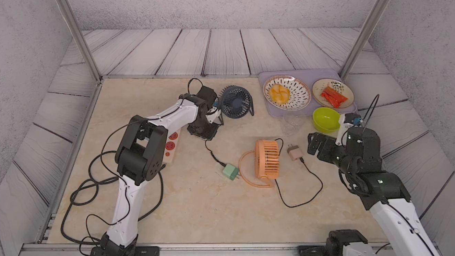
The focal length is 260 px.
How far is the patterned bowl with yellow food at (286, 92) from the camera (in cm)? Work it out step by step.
Physical size ≈ 21.0 cm
Endpoints: (262, 92), (311, 92)
Apparent size = 311 - 262 = 49 px
Distance = focal length * physical size / apparent size = 260 * 21.0 / 49 = 111.4 cm
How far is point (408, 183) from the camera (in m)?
0.879
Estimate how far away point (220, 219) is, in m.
0.826
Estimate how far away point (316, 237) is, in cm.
79.4
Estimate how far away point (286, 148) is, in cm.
98.0
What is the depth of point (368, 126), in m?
1.089
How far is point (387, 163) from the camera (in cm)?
97.9
